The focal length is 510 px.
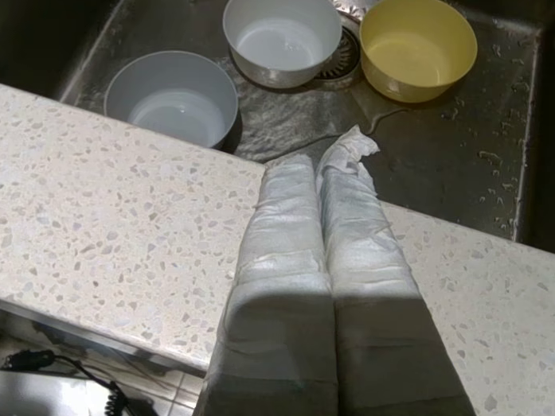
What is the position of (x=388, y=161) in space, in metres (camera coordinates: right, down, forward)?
(0.108, -0.046, 0.509)

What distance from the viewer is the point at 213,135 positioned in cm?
50.1

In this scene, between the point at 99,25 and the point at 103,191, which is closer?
the point at 103,191

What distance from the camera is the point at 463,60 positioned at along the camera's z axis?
0.53 metres

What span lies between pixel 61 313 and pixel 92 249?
3.0 cm

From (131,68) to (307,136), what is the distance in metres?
0.18

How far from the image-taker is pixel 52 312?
0.21m

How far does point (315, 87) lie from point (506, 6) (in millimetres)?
239

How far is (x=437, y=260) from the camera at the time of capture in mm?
231

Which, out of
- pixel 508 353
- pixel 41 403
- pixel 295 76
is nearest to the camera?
pixel 508 353

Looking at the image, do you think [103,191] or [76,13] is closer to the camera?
[103,191]

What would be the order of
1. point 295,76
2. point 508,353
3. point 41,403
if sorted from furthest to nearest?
point 41,403
point 295,76
point 508,353

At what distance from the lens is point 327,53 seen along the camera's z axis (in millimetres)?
529

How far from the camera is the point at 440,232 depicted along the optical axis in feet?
0.78

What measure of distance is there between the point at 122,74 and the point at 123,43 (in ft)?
0.30

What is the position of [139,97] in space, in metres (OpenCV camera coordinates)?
(-0.138, -0.110, 0.506)

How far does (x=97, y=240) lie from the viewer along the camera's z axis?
22.3 cm

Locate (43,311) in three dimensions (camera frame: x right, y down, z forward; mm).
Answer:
(-97, 43, 210)

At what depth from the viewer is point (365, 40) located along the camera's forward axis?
1.791 ft

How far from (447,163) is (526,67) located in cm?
16.3

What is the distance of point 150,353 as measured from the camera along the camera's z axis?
0.687 feet

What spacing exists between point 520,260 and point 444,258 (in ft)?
0.11

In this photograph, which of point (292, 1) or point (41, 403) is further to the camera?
point (41, 403)
